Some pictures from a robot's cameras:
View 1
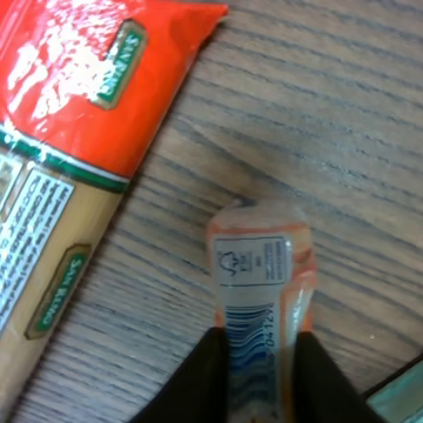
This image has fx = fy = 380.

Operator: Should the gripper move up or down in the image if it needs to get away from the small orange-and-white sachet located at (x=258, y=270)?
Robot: down
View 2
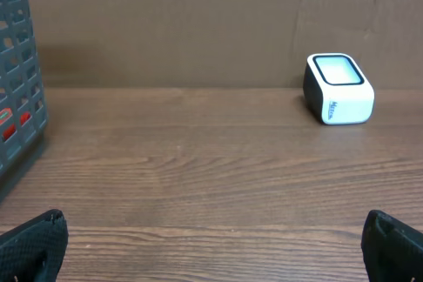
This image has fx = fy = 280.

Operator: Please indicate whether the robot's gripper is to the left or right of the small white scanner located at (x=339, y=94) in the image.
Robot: left
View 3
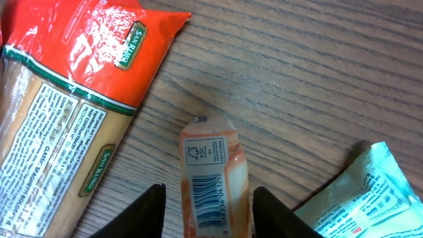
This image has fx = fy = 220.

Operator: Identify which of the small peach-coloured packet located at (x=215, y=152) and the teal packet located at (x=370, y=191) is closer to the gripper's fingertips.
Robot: the small peach-coloured packet
